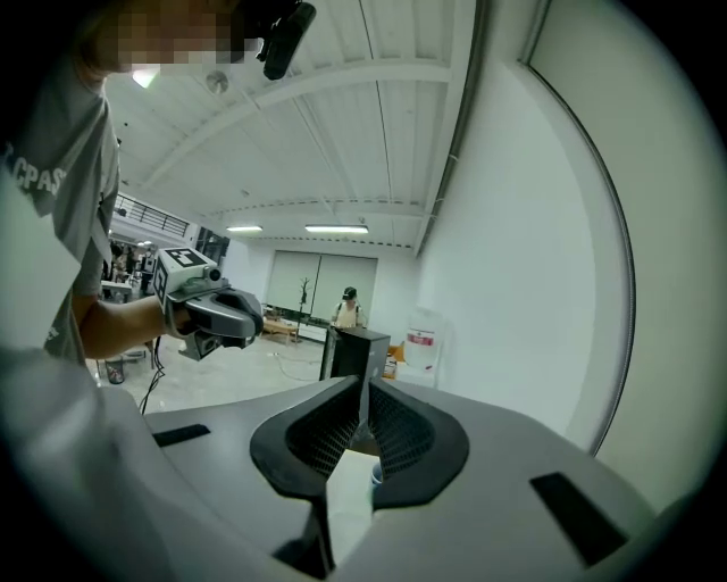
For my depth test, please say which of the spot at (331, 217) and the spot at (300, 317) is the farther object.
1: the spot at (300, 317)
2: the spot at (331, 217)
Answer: 1
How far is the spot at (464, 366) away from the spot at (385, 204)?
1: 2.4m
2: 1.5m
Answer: 1
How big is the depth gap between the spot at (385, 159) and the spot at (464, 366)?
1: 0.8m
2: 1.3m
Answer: 1
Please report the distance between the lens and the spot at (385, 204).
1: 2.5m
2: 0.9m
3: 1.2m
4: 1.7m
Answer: 1
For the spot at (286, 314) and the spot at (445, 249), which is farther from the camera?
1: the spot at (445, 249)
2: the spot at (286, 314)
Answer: 2
